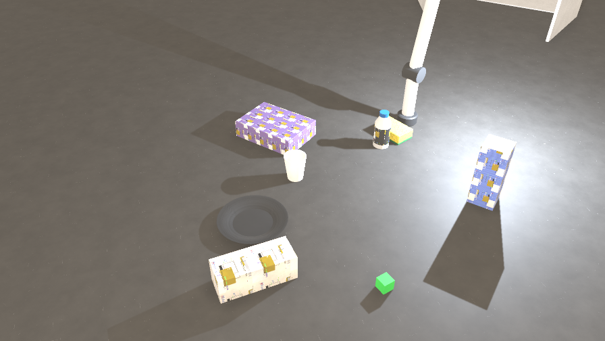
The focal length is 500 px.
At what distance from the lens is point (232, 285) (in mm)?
1123

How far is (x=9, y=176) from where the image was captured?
1.517 meters

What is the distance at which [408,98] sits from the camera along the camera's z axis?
169.4 cm

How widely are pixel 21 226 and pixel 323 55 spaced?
1.387m

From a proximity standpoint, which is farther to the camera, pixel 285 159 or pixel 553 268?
pixel 285 159

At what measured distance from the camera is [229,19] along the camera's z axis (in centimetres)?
255.9

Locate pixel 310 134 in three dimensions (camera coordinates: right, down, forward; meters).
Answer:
(0.026, -0.122, 1.670)

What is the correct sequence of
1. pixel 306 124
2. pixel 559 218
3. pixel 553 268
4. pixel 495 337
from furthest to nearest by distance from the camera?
pixel 306 124 → pixel 559 218 → pixel 553 268 → pixel 495 337

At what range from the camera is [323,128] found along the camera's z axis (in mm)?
1737

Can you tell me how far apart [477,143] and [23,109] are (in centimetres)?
163.6

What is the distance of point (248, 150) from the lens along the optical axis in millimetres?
1629

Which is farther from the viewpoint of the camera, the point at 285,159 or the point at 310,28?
the point at 310,28

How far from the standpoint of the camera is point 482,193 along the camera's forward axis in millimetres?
1383

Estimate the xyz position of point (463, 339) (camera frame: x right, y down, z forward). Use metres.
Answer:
(0.347, 0.363, 1.068)

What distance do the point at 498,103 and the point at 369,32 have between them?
0.808 meters

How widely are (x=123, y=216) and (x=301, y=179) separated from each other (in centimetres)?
52.1

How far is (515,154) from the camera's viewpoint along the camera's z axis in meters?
1.611
